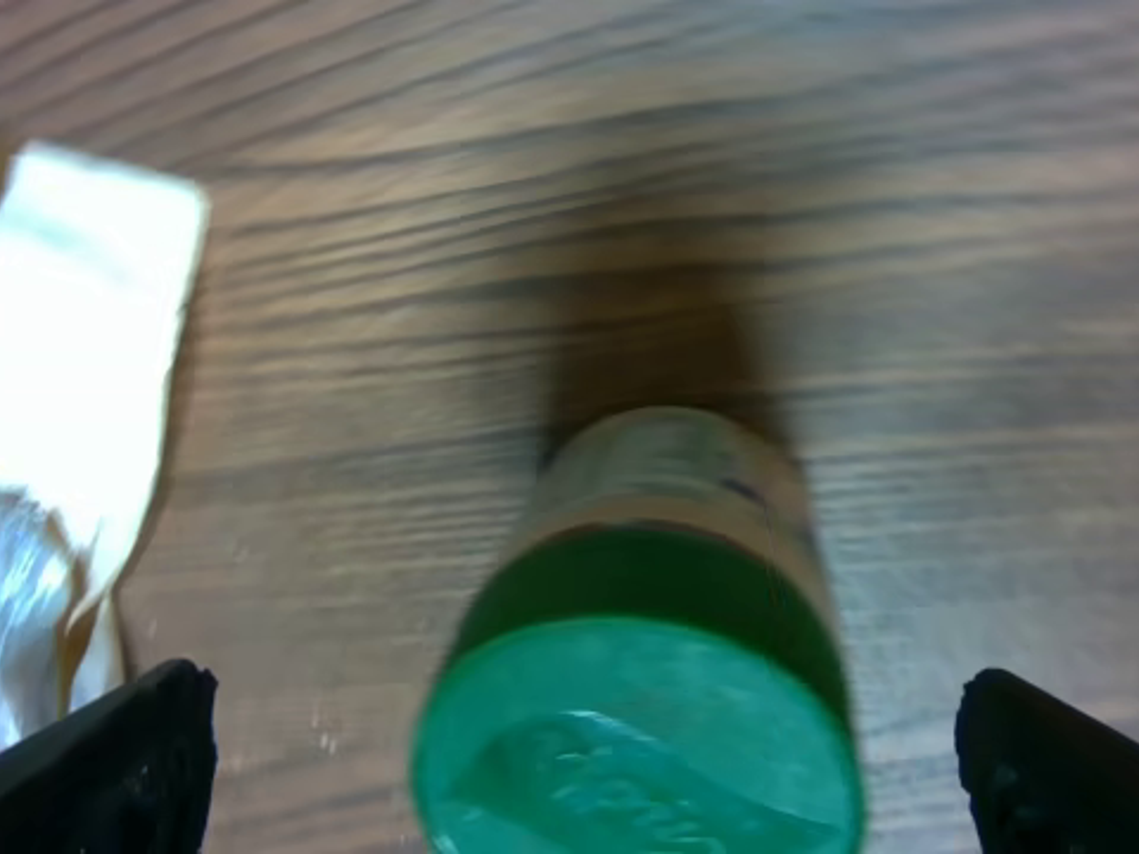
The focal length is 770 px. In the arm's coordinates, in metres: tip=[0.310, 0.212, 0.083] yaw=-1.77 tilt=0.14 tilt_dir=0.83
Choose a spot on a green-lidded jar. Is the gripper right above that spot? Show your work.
Green-lidded jar: pixel (637, 722)
Where the gripper would land: (605, 696)
Gap right in the image ≈ 0.004 m
Gap up in the image ≈ -0.003 m
Image right, in the arm's axes = (cos(yaw), sin(yaw)) = (cos(-1.77), sin(-1.77)) = (-0.198, -0.980)
Image up, in the arm's axes = (-sin(yaw), cos(yaw)) = (0.980, -0.198)
Move = gap right · image right + gap up · image up = 0.004 · (-0.198, -0.980) + (-0.003) · (0.980, -0.198) = (-0.004, -0.003) m
Goal = tip + move = (0.310, 0.212) + (-0.004, -0.003) = (0.306, 0.209) m
Length of the move = √((-0.004)² + (-0.003)²) = 0.005 m
Lined up (within 0.02 m)? 0.005 < 0.02, so yes
